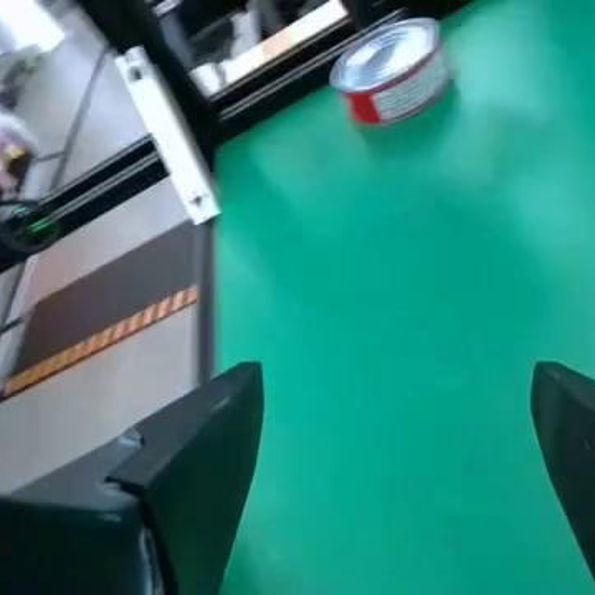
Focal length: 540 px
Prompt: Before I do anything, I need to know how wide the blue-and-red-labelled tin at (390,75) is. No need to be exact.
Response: My estimate is 3 inches.

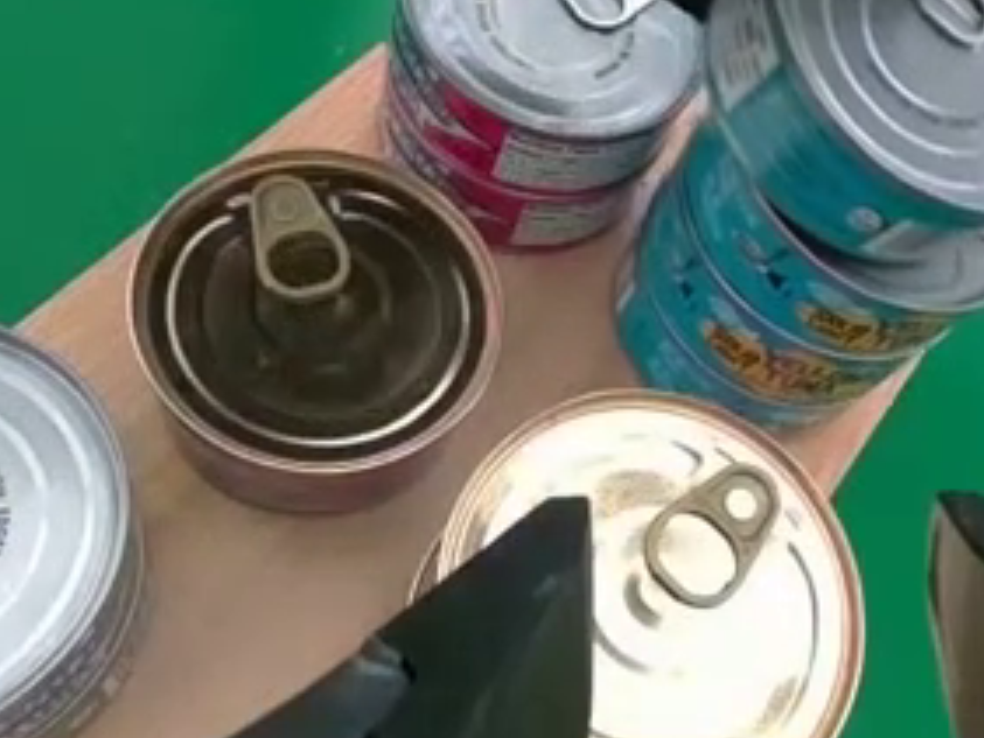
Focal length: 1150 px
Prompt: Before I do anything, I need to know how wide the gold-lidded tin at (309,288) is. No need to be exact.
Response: My estimate is 3 inches.

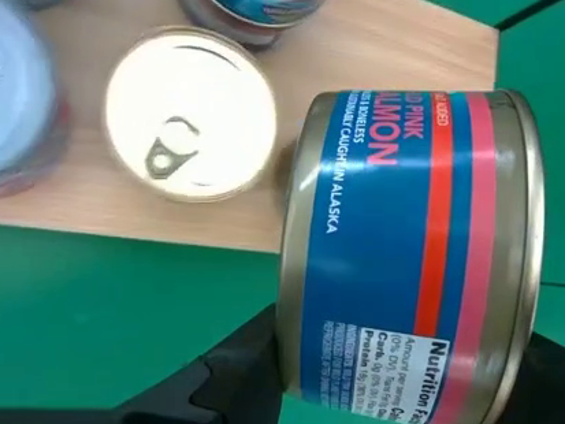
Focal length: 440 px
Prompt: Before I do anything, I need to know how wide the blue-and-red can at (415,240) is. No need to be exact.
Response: My estimate is 2 inches.

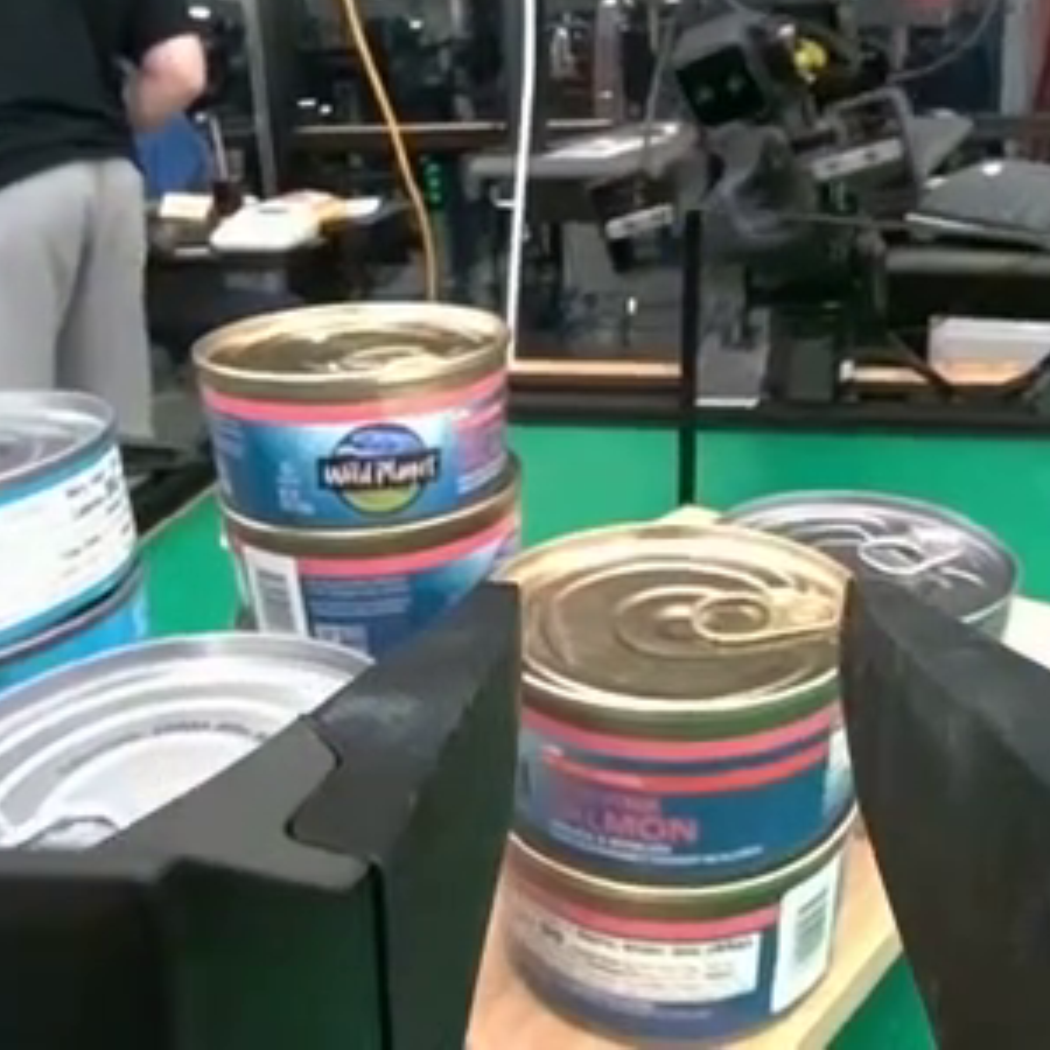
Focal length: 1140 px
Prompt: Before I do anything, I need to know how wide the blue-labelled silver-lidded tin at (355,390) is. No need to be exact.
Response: My estimate is 3 inches.

